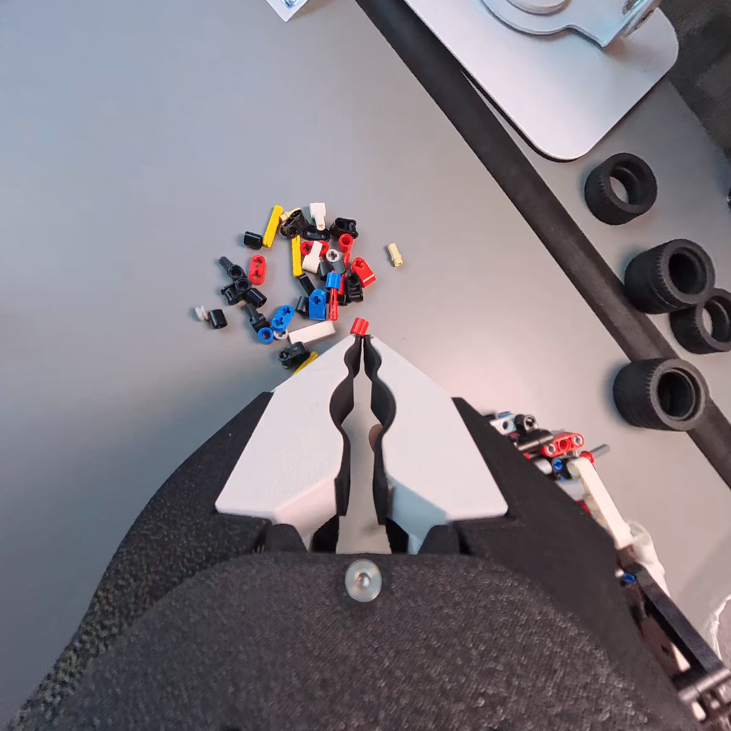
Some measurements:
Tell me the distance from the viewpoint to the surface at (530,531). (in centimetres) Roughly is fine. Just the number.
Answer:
6
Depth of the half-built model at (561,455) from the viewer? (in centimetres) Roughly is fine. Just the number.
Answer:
16
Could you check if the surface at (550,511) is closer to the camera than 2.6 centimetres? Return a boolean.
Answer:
False
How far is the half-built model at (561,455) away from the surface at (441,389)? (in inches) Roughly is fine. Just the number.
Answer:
4
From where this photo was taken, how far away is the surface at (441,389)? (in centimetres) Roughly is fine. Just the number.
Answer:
10
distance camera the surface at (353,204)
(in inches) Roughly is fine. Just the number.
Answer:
7
